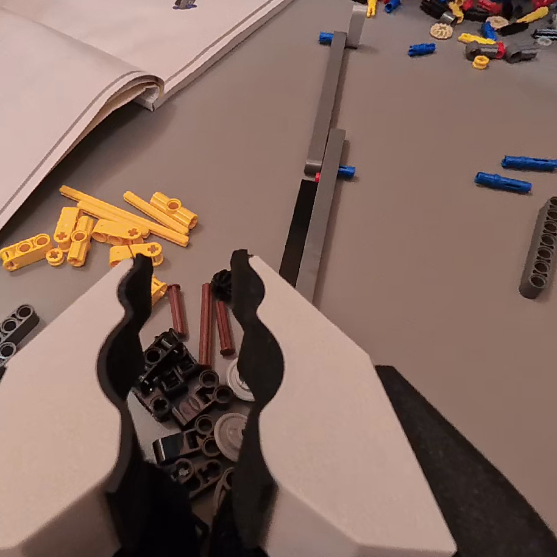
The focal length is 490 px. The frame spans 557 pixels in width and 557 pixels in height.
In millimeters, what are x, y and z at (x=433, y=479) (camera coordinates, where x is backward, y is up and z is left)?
(-76, -30, -22)

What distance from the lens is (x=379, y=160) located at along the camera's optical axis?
0.867ft

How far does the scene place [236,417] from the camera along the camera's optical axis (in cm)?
17.0

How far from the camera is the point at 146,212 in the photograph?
22.7 centimetres

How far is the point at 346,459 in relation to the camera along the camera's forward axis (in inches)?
3.04

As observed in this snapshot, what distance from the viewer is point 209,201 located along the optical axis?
0.238m

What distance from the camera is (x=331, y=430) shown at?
0.269 ft

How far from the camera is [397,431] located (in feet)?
0.276

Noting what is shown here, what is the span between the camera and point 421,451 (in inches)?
3.17

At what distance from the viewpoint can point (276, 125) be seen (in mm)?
274
